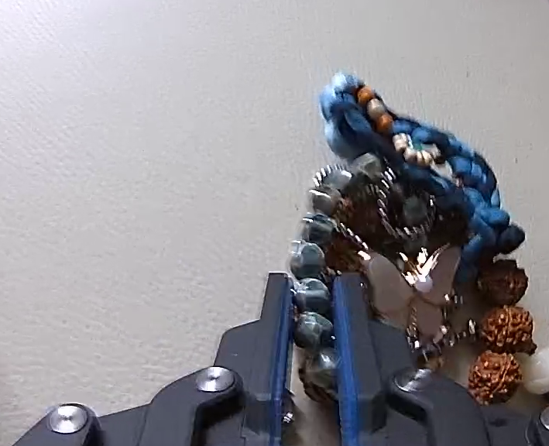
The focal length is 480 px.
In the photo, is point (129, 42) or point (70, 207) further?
point (129, 42)

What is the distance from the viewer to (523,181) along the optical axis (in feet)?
0.614

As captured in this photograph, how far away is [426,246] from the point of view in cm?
14.0

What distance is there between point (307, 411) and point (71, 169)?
10.1 centimetres

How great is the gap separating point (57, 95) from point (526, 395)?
0.197 metres

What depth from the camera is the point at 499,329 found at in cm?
14.3

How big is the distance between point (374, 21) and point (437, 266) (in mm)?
119

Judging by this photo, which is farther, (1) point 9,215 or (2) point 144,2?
(2) point 144,2

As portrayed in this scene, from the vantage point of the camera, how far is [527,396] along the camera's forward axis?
5.98 inches

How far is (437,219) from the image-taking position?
14.1cm

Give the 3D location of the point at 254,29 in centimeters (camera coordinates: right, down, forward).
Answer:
(-0.9, -7.5, 17.5)

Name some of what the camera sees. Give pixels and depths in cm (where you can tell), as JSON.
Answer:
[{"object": "white table", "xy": [121, 90], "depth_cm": 15.1}, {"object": "white flower bead", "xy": [547, 381], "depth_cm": 14.2}, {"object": "blue braided bracelet", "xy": [423, 152]}, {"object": "grey-blue bead bracelet", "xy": [312, 323]}]

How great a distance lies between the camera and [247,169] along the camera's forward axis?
0.155 m

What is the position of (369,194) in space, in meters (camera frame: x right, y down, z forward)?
(0.028, -0.008, 0.137)

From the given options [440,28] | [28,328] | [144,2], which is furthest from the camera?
[440,28]

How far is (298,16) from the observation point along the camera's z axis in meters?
0.184

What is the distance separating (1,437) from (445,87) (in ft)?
0.688

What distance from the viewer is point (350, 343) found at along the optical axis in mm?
95
